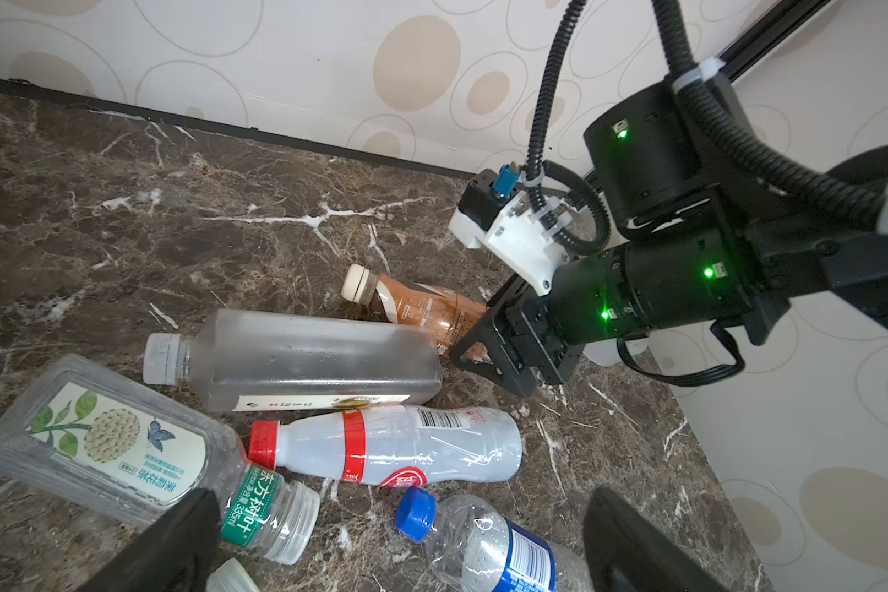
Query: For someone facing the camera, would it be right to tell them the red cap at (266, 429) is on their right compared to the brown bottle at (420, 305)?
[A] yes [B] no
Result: [A]
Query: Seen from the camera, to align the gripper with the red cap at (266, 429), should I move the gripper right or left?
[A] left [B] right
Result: [A]
